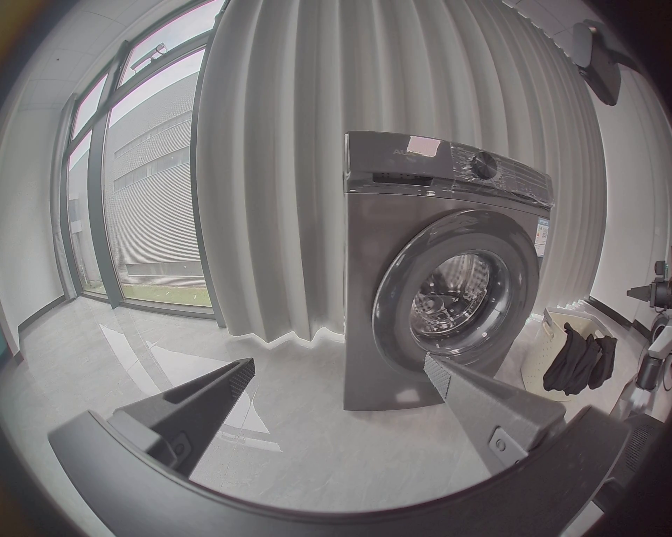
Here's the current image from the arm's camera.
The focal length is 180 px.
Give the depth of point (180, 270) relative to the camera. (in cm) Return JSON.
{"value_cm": 112.6}
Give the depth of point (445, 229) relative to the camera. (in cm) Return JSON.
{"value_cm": 31.2}
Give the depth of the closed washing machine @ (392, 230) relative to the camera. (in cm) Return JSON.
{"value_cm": 35.0}
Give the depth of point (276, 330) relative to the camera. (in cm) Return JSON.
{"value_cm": 91.7}
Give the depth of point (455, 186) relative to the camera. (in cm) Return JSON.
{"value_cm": 30.7}
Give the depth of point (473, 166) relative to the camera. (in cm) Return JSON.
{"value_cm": 29.0}
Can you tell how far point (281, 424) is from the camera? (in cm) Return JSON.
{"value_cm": 50.6}
